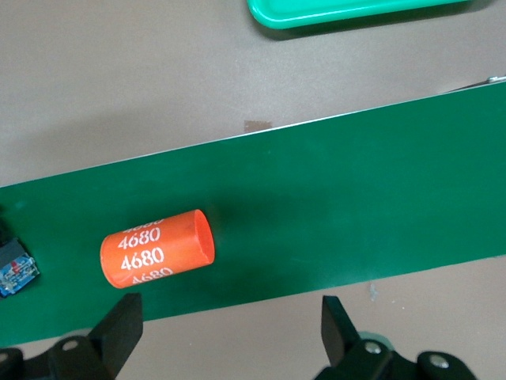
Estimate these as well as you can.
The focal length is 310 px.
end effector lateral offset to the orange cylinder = 6.3 centimeters to the left.
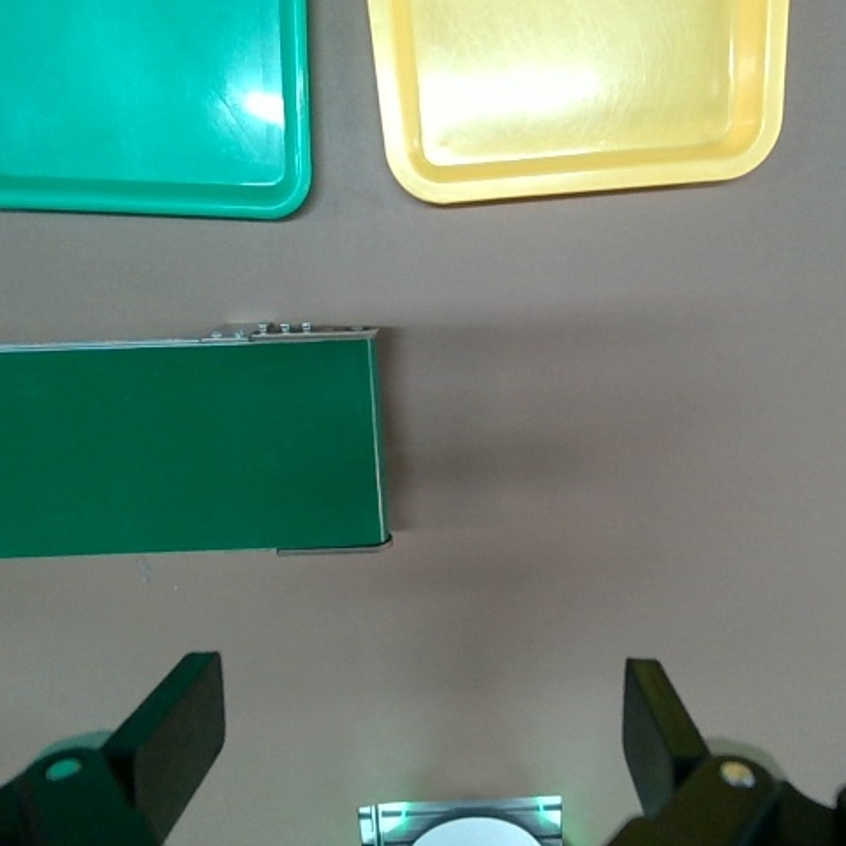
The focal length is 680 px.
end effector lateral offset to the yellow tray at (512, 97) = 3.9 centimeters to the right.
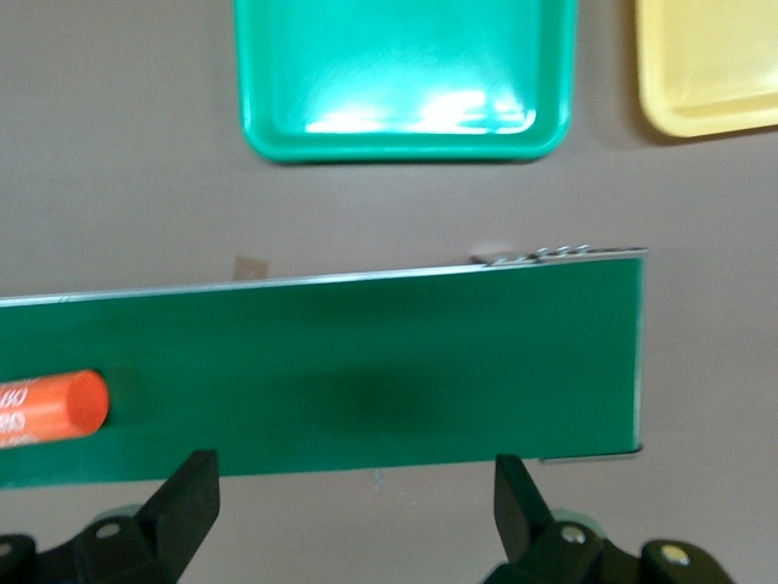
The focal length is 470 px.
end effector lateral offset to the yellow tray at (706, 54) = 26.0 centimeters to the right.
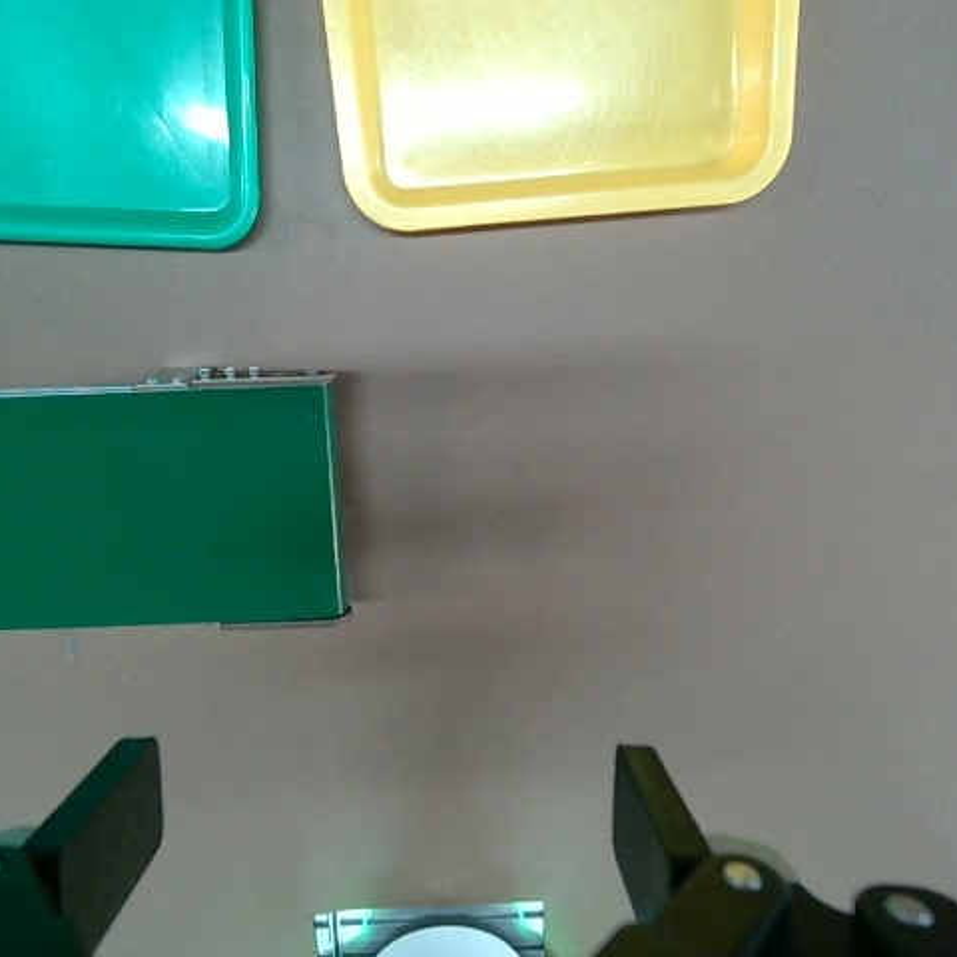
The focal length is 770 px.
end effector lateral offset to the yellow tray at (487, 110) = 3.9 centimeters to the right.
